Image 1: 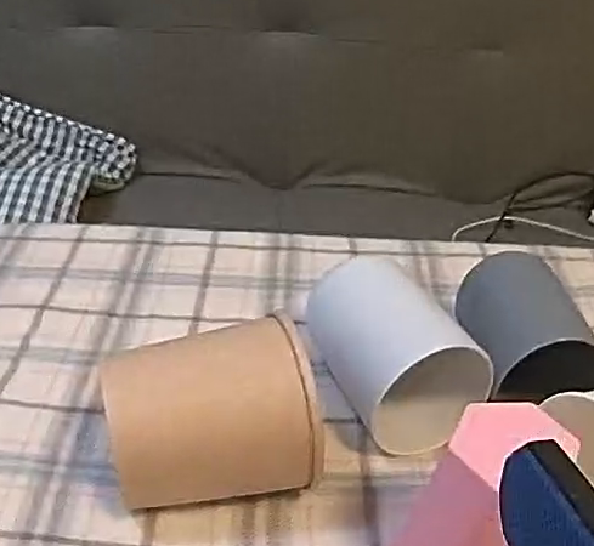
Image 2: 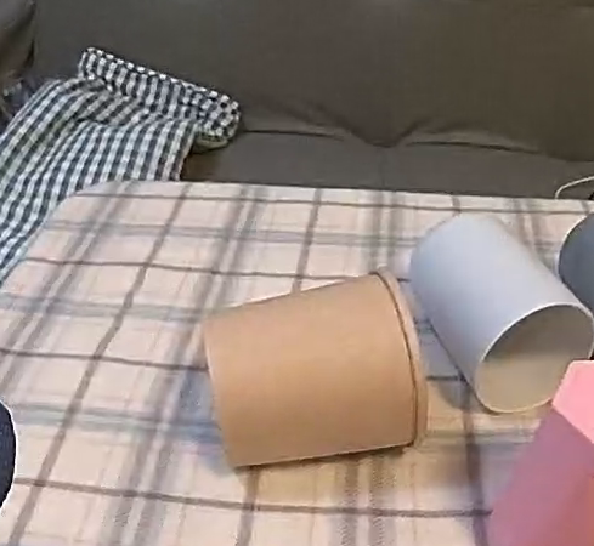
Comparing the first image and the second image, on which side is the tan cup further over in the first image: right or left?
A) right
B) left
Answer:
B
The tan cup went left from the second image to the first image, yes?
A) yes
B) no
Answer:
A
